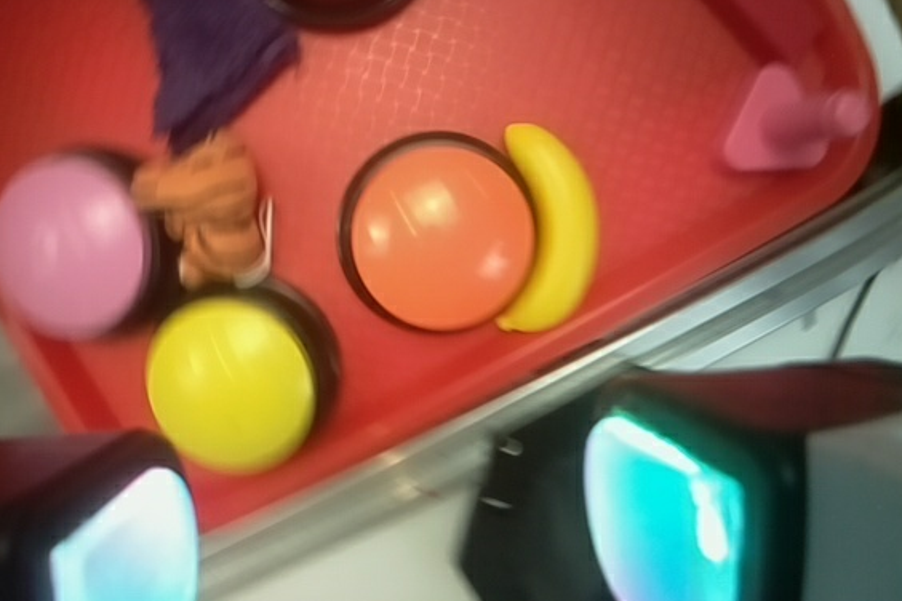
**Which side is the smooth curved banana near [558, 186] on compared to the yellow button near [227, 374] in the image, right or left?**
right

**Would the yellow button near [227, 374] turn out too wide for fingers spreading to 2 in?**
Yes.

**On the screen, which way vertically is the yellow button near [227, 374] from the smooth curved banana near [558, 186]? Up or down?**
down

